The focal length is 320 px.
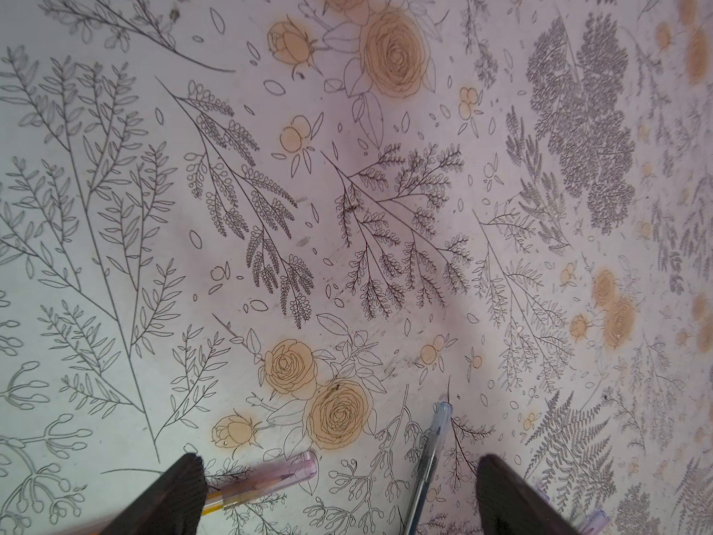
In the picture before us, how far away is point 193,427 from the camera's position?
139 mm

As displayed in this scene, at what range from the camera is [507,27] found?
0.199 m

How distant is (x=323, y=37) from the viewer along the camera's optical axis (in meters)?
0.152

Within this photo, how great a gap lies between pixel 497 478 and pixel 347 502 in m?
0.131

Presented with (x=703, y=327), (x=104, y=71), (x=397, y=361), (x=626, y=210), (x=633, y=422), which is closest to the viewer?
(x=104, y=71)

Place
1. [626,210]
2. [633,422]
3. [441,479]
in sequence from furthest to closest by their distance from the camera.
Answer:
1. [633,422]
2. [626,210]
3. [441,479]

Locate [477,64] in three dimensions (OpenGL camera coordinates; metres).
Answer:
(0.069, 0.108, -0.191)

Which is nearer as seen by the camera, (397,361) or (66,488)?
(66,488)

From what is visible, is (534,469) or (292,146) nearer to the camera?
(292,146)

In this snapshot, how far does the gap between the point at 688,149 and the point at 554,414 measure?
0.815 ft

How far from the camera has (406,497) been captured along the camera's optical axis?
0.196 metres

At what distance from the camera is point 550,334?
0.241 m

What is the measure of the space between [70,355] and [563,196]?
291 millimetres

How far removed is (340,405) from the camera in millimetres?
170

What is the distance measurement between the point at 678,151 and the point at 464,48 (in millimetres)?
240

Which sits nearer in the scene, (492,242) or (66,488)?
(66,488)

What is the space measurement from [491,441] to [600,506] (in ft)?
0.577

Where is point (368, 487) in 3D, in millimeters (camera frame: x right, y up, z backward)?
(7, -122, -183)

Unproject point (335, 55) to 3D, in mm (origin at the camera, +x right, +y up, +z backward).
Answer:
(-10, 93, -155)

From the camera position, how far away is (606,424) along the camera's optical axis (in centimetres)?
28.6

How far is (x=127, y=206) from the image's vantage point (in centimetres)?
12.3

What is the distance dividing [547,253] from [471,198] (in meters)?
0.079

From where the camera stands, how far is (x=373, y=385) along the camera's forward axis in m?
0.179
